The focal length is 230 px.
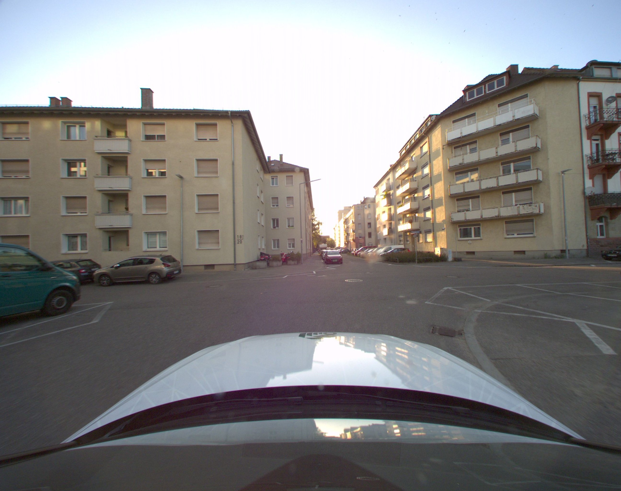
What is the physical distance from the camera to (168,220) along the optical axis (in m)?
17.6

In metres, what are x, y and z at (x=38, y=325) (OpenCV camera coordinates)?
(-6.64, 1.92, 5.58)

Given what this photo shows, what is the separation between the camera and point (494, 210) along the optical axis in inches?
854

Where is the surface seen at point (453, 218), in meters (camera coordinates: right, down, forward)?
(14.31, -2.61, 24.04)

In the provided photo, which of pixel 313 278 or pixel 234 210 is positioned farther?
pixel 234 210

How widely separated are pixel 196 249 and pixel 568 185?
3152 centimetres

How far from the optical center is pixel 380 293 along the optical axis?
7.80m

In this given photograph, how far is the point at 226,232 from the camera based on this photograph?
17854mm

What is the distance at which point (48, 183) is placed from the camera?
56.1 ft

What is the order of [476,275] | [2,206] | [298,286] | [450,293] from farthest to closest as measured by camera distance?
[2,206], [476,275], [298,286], [450,293]

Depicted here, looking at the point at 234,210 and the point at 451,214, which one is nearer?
the point at 234,210

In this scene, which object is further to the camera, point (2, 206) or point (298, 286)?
point (2, 206)

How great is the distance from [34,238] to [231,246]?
555 inches

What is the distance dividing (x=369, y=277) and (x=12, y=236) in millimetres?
25285

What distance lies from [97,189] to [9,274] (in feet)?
51.5

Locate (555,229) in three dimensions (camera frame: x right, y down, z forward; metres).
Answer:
(20.56, -1.22, 19.87)

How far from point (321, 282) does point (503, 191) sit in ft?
72.9

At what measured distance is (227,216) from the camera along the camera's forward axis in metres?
17.9

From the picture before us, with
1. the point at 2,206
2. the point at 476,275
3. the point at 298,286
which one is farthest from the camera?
the point at 2,206

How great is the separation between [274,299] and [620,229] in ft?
102

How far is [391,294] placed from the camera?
24.8 ft

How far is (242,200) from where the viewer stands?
1800 centimetres

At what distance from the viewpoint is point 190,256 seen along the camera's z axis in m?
17.6
